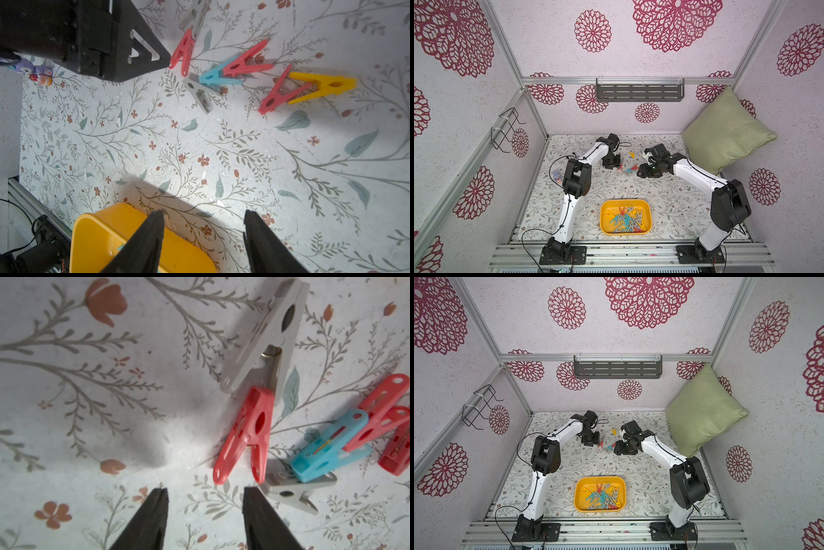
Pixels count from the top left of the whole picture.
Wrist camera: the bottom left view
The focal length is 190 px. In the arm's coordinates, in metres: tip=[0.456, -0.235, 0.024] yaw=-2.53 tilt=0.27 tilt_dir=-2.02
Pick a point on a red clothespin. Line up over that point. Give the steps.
Red clothespin: at (246, 439)
Where the gripper would land: (201, 463)
Offset right in the image ≈ 0.021 m
Offset up in the image ≈ 0.023 m
Image right, in the arm's axes = (cos(yaw), sin(yaw)) = (cos(-2.53), sin(-2.53)) = (-0.819, -0.574)
Image up, in the arm's axes = (-sin(yaw), cos(yaw)) = (0.574, -0.819)
Move = offset right * image right + offset up * image up = 0.021 * (-0.819, -0.574) + 0.023 * (0.574, -0.819) = (-0.004, -0.031) m
Goal = tip + move = (0.456, -0.235) + (-0.004, -0.031) = (0.452, -0.266) m
Distance to move = sqrt((-0.004)^2 + (-0.031)^2) = 0.031 m
Lined up already (within 0.02 m)? 0.031 >= 0.02, so no
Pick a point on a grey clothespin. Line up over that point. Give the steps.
Grey clothespin: at (267, 337)
Where the gripper would land: (201, 463)
Offset right in the image ≈ 0.027 m
Offset up in the image ≈ 0.071 m
Image right, in the arm's axes = (cos(yaw), sin(yaw)) = (cos(-2.53), sin(-2.53)) = (-0.819, -0.574)
Image up, in the arm's axes = (-sin(yaw), cos(yaw)) = (0.574, -0.819)
Move = offset right * image right + offset up * image up = 0.027 * (-0.819, -0.574) + 0.071 * (0.574, -0.819) = (0.019, -0.074) m
Goal = tip + move = (0.456, -0.235) + (0.019, -0.074) = (0.475, -0.309) m
Distance to move = sqrt(0.019^2 + (-0.074)^2) = 0.076 m
Lined up already (within 0.02 m)? 0.076 >= 0.02, so no
